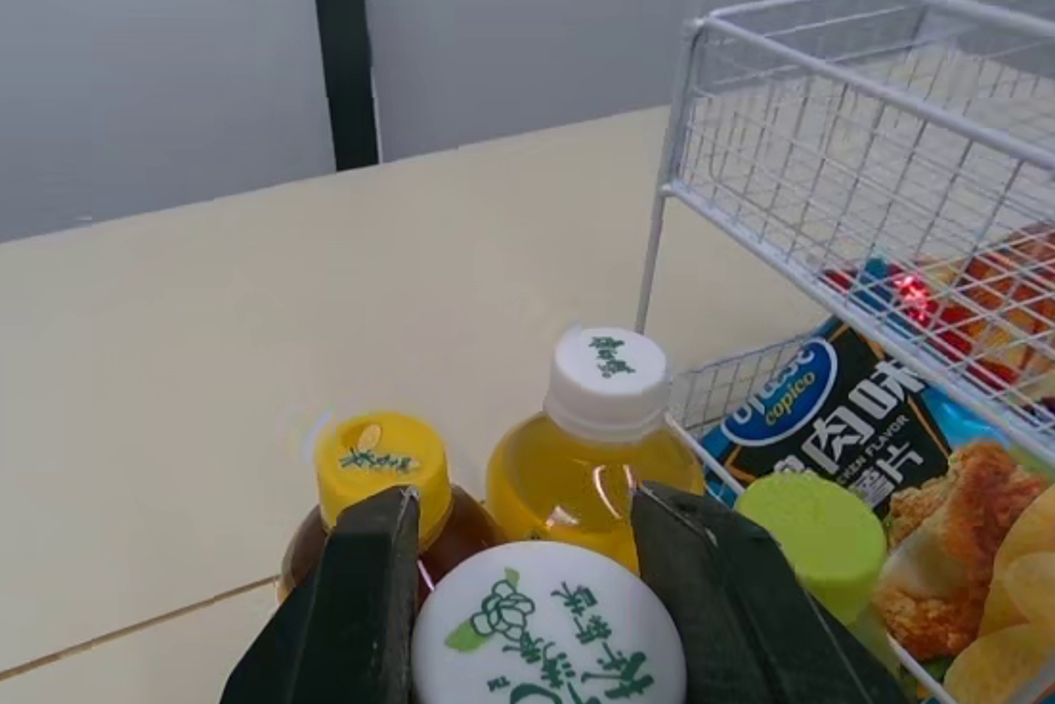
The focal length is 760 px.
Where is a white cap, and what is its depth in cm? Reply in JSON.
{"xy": [608, 385], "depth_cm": 18.1}
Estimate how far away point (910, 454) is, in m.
0.25
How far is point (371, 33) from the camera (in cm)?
72.7
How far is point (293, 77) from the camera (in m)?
0.68
